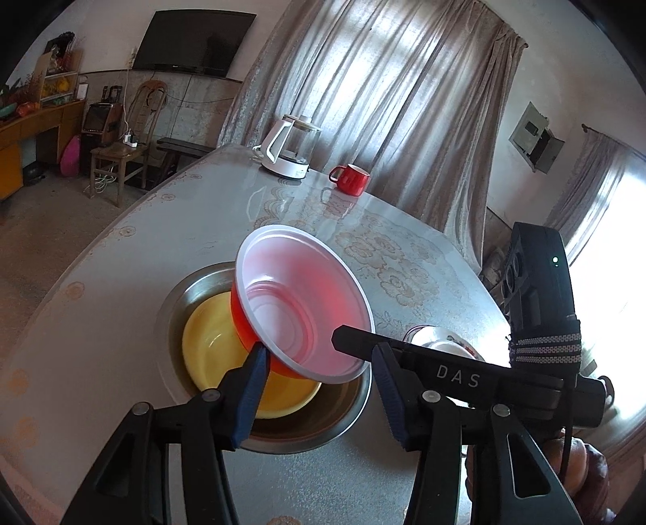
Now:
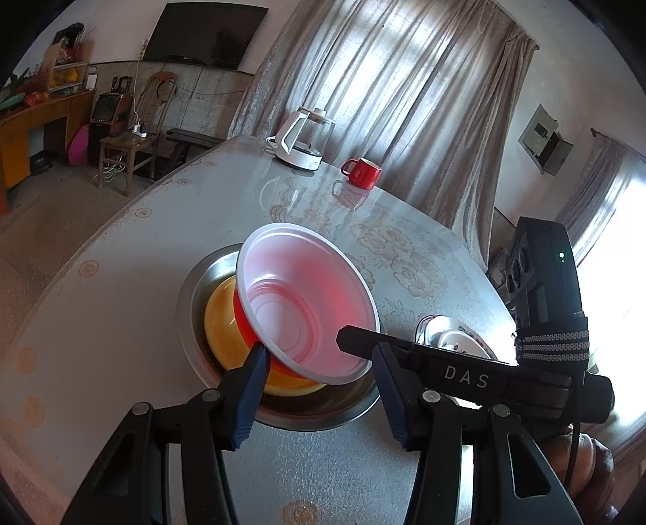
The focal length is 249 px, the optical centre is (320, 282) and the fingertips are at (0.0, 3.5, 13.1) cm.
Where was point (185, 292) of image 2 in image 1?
[164, 314]
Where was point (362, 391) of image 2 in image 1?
[346, 404]
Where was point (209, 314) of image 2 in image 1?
[187, 336]
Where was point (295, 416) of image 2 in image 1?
[277, 439]
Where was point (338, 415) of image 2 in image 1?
[321, 433]
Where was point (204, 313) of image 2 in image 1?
[181, 335]
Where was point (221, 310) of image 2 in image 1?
[201, 330]
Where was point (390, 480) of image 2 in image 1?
[375, 495]
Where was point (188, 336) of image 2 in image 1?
[165, 360]
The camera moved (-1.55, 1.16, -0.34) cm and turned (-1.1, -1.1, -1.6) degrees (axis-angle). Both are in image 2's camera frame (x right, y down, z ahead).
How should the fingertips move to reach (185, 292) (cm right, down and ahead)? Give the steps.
Same point in image 1: (164, 314)
Lens distortion: too large to triangulate
Estimated depth ≈ 15.2 cm
Right of the camera ≈ -9.2 cm
Down from the camera ≈ 0.7 cm
Offset = (right, down, depth) - fingertips = (-9.2, 0.7, 15.2) - (0.0, 3.5, 13.1) = (-9.2, -2.8, 2.1) cm
Would closing now pinch that exact spot? no
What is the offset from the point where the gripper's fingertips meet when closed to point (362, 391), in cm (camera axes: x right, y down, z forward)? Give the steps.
Same point in image 1: (346, 404)
Lens distortion: too large to triangulate
Estimated depth ≈ 16.5 cm
Right of the camera ≈ 3.0 cm
Down from the camera ≈ 7.9 cm
Offset = (right, down, depth) - fingertips = (3.0, 7.9, 16.5) - (0.0, 3.5, 13.1) = (3.0, 4.4, 3.4) cm
Would closing now pinch that exact spot? no
